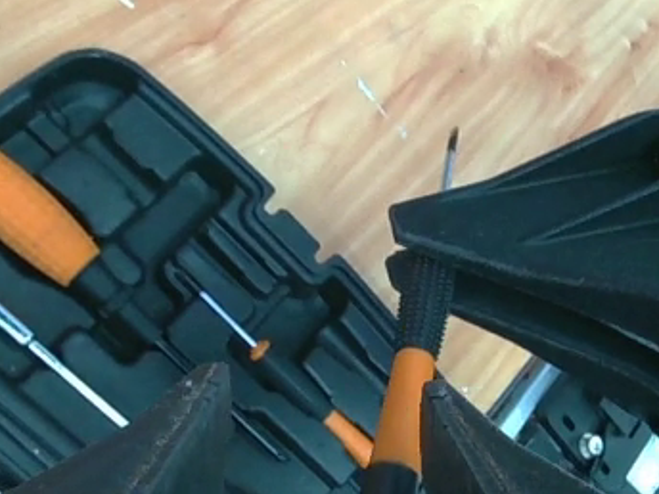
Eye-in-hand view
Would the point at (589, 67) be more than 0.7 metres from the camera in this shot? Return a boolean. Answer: False
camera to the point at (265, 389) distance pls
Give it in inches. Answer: 13.0
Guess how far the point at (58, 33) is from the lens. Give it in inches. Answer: 14.0
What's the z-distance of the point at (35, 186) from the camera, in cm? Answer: 30.3
